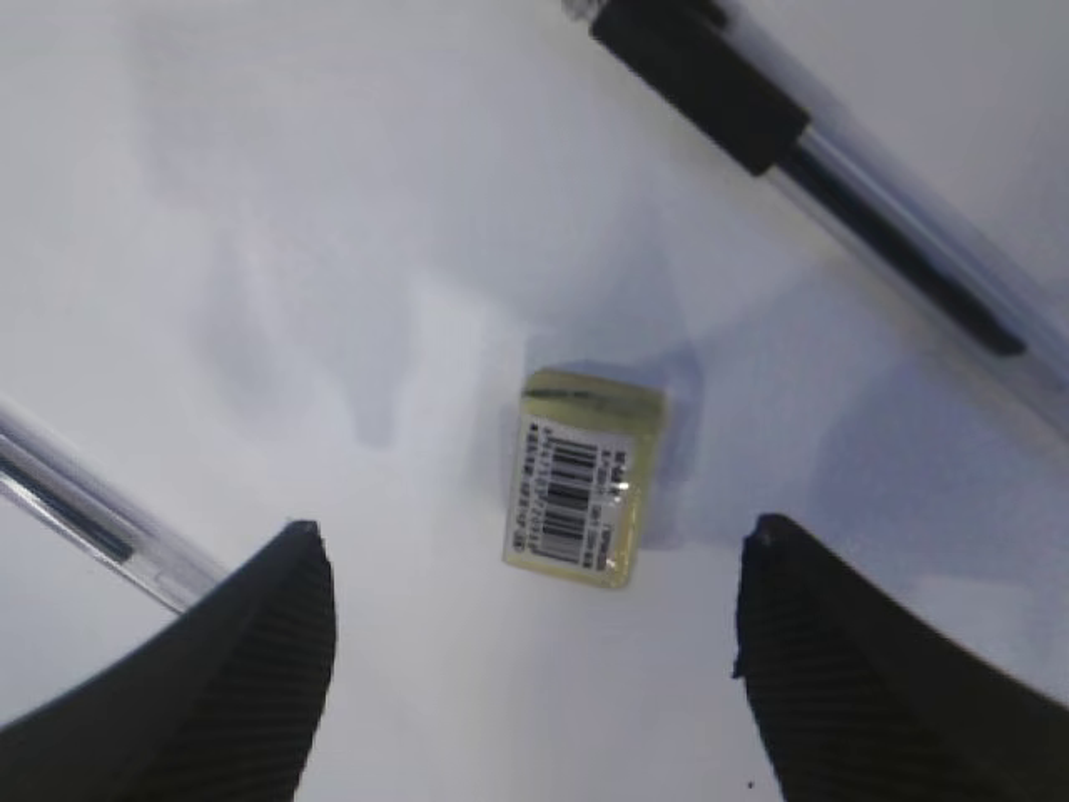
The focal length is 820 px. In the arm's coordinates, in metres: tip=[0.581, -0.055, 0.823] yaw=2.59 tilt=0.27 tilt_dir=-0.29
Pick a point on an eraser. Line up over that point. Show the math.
Eraser: pixel (583, 478)
Spot straight below the gripper: (548, 494)
Error right in the picture ≈ 0.005 m
Error up in the picture ≈ 0.003 m
Picture right, in the arm's axes = (cos(yaw), sin(yaw)) = (cos(2.59), sin(2.59)) = (-0.852, 0.524)
Picture up, in the arm's axes = (-sin(yaw), cos(yaw)) = (-0.524, -0.852)
Move = error right × picture right + error up × picture up = 0.005 × (-0.852, 0.524) + 0.003 × (-0.524, -0.852) = (-0.006, 0.000) m
New position = tip + move = (0.581, -0.055) + (-0.006, 0.000) = (0.575, -0.055) m
Length of the move = √((-0.006)² + 0.000²) = 0.006 m
Lined up to begin with (within 0.02 m)? 0.006 < 0.02, so yes
